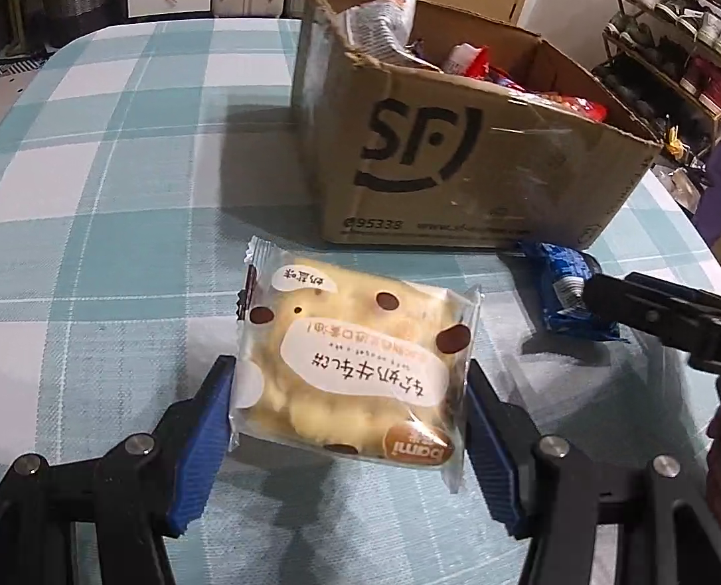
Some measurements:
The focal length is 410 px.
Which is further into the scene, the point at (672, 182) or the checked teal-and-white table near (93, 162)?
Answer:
The point at (672, 182) is the more distant one.
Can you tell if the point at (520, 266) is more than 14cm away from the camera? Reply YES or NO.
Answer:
YES
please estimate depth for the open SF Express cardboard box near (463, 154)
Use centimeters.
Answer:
Approximately 20.5cm.
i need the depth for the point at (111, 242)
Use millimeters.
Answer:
It's about 227mm away.
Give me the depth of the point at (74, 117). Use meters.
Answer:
Maybe 0.289m.
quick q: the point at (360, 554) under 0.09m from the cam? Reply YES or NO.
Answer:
NO
